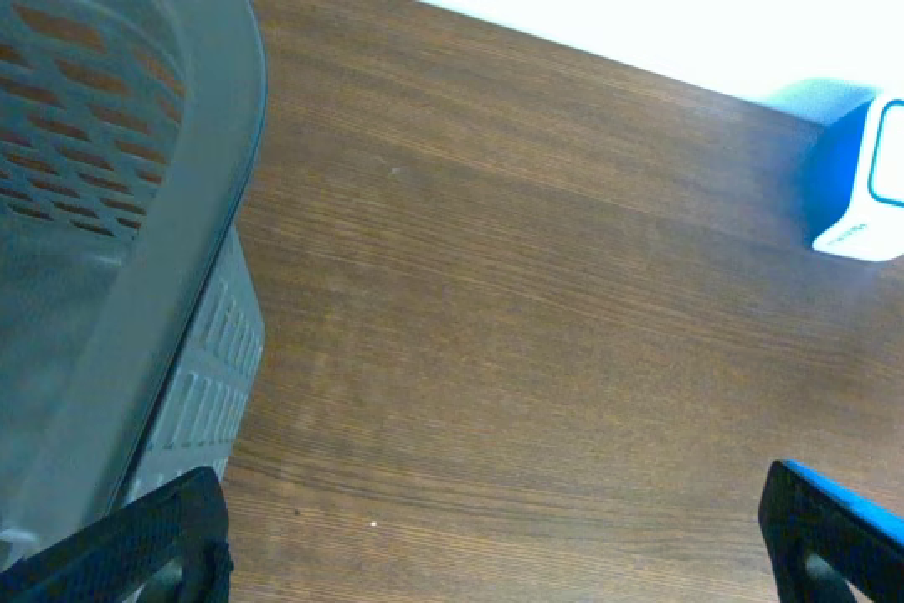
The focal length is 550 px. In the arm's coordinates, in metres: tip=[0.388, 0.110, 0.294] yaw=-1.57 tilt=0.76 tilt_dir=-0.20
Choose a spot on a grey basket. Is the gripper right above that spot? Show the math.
Grey basket: at (114, 84)
Going straight down, the gripper lands at: (414, 470)
Gap right in the picture ~ -0.131 m
Gap up in the picture ~ 0.141 m
Picture right, in the arm's axes = (cos(yaw), sin(yaw)) = (cos(-1.57), sin(-1.57)) = (0.001, -1.000)
Picture up, in the arm's axes = (-sin(yaw), cos(yaw)) = (1.000, 0.001)
Move = gap right * picture right + gap up * picture up = -0.131 * (0.001, -1.000) + 0.141 * (1.000, 0.001) = (0.141, 0.131) m
Target = tip + move = (0.388, 0.110) + (0.141, 0.131) = (0.529, 0.241) m
Distance to move = sqrt(0.141**2 + 0.131**2) = 0.192 m
Lined up (within 0.02 m)? 0.192 >= 0.02, so no
